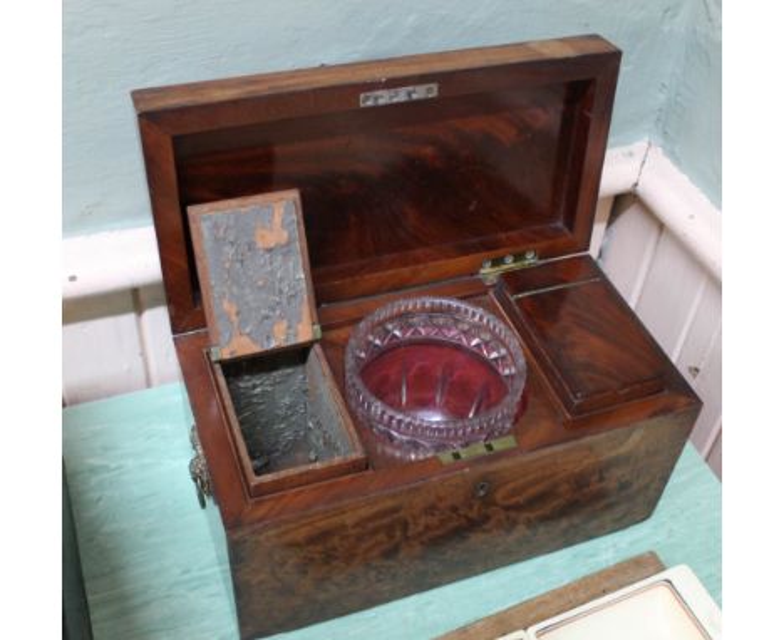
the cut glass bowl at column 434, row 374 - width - 0.11 metres.
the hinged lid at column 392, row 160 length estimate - 0.29 metres.
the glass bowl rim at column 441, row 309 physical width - 0.12 metres.
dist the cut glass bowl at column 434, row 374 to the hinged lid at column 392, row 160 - 0.14 metres.
